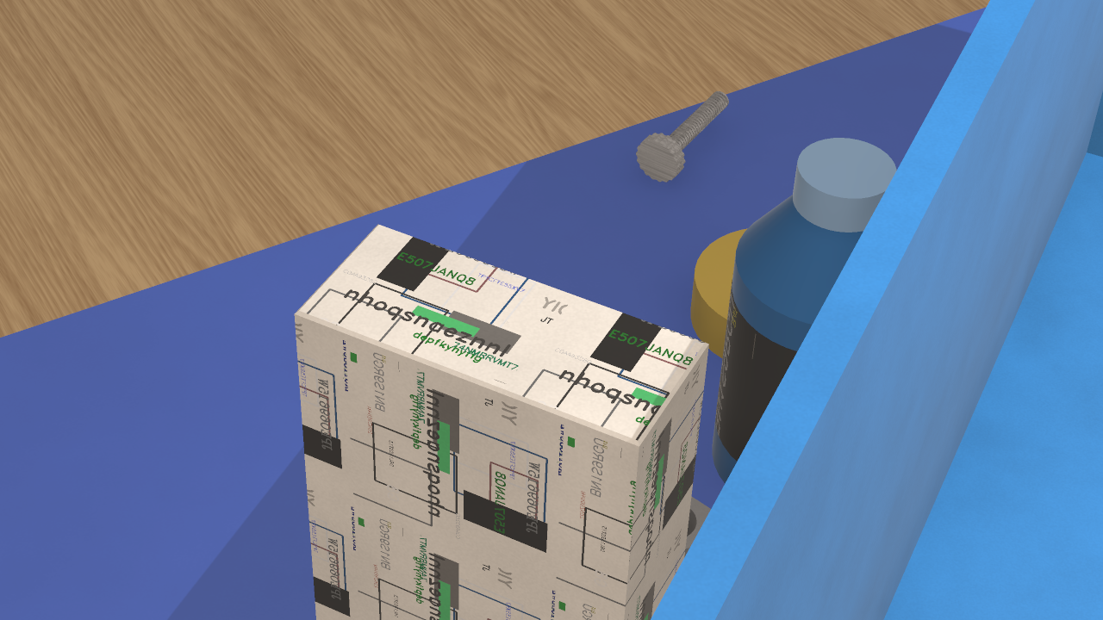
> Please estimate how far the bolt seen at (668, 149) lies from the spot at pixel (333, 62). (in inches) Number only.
60.8
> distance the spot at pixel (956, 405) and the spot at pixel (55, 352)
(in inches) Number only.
12.4
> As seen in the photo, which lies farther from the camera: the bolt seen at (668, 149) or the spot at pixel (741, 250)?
bolt seen at (668, 149)
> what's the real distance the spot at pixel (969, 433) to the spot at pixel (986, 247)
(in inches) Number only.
5.4
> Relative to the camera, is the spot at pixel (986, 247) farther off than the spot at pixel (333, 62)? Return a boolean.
False
